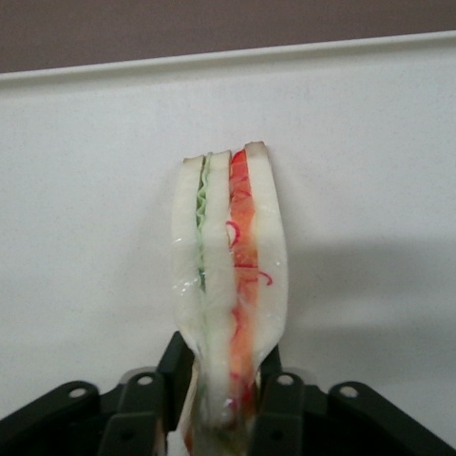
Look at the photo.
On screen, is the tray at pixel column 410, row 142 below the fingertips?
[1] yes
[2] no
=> 2
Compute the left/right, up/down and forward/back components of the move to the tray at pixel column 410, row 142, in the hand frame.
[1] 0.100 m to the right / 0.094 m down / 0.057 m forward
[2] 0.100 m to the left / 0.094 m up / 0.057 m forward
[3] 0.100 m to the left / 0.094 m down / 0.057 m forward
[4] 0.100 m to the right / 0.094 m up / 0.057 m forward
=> 4
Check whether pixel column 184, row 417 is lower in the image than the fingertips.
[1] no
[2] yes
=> 2
